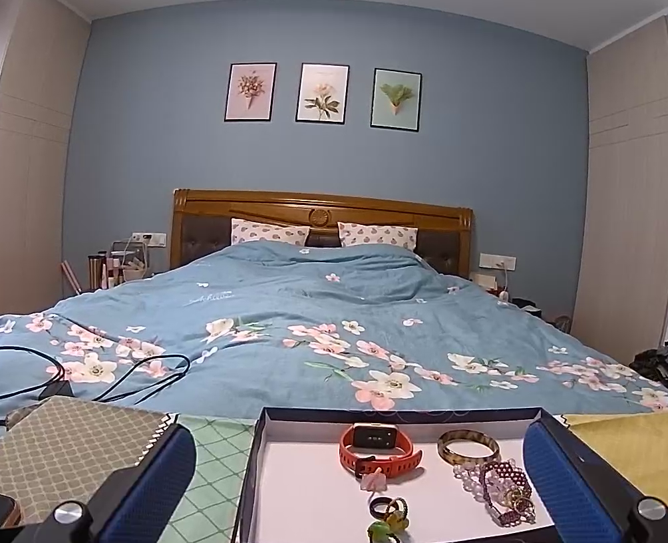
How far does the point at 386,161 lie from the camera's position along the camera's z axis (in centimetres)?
241.0

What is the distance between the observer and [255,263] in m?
1.948

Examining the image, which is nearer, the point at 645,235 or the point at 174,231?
the point at 645,235

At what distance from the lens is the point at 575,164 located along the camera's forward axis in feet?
7.857

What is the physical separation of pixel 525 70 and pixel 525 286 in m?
1.490

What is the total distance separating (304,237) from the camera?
2.267 meters

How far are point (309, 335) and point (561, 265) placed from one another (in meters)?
2.271

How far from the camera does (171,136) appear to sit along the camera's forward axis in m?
2.394

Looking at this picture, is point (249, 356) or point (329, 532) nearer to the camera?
point (329, 532)

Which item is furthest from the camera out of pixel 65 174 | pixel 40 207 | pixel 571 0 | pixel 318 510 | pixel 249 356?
pixel 65 174

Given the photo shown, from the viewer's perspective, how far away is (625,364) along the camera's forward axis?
73.19 inches

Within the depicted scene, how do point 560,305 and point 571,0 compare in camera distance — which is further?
point 560,305

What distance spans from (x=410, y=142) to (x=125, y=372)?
2.134 meters

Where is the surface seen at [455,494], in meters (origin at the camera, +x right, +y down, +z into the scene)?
(0.097, 0.179, 0.286)

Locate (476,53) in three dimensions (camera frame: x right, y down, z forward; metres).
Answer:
(0.907, -1.469, 2.330)

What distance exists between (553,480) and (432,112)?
258.6cm

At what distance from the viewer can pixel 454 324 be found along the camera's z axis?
127.0 cm

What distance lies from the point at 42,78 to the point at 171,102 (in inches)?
37.61

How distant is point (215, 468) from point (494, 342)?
975mm

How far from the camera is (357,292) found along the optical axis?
166.0cm

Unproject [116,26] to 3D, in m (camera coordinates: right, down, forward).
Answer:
(-1.605, -1.824, 2.302)

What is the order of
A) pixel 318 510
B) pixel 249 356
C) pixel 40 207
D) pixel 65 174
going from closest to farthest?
pixel 318 510, pixel 249 356, pixel 40 207, pixel 65 174

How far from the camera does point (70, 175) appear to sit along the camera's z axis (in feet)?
7.915
